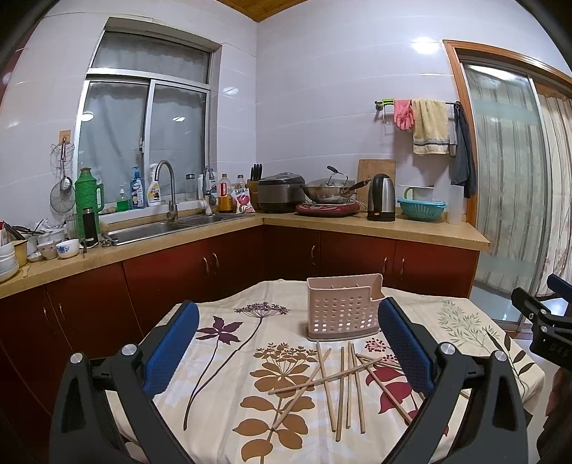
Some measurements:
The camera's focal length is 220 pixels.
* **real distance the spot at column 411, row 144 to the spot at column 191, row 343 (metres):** 1.50
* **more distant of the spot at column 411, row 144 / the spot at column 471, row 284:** spot at column 411, row 144
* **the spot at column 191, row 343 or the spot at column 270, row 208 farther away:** spot at column 270, row 208
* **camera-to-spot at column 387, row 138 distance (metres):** 1.26
